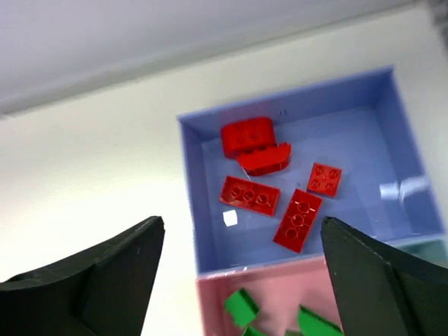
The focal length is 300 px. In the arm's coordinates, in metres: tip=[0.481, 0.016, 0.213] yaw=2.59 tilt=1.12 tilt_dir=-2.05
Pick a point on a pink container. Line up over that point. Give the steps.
Pink container: at (210, 319)
Going straight down, the gripper lands at: (271, 243)
Gap right in the picture ~ -0.057 m
Gap up in the picture ~ -0.073 m
Picture right, in the arm's axes = (cos(yaw), sin(yaw)) = (cos(2.59), sin(2.59)) = (-0.852, 0.524)
Picture up, in the arm's axes = (-sin(yaw), cos(yaw)) = (-0.524, -0.852)
Move = gap right * picture right + gap up * picture up = -0.057 * (-0.852, 0.524) + (-0.073) * (-0.524, -0.852) = (0.087, 0.032) m
Target = tip + move = (0.481, 0.016) + (0.087, 0.032) = (0.568, 0.048) m
Length of the move = sqrt(0.087**2 + 0.032**2) = 0.093 m
Lined up already (within 0.02 m)? 0.093 >= 0.02, so no
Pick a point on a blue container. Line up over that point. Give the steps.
Blue container: at (357, 144)
Going straight down, the gripper lands at: (271, 243)
Gap right in the picture ~ 0.105 m
Gap up in the picture ~ 0.112 m
Picture right, in the arm's axes = (cos(yaw), sin(yaw)) = (cos(2.59), sin(2.59)) = (-0.852, 0.524)
Picture up, in the arm's axes = (-sin(yaw), cos(yaw)) = (-0.524, -0.852)
Move = gap right * picture right + gap up * picture up = 0.105 * (-0.852, 0.524) + 0.112 * (-0.524, -0.852) = (-0.148, -0.040) m
Target = tip + move = (0.481, 0.016) + (-0.148, -0.040) = (0.333, -0.024) m
Length of the move = sqrt((-0.148)**2 + (-0.040)**2) = 0.153 m
Lined up already (within 0.02 m)? 0.153 >= 0.02, so no
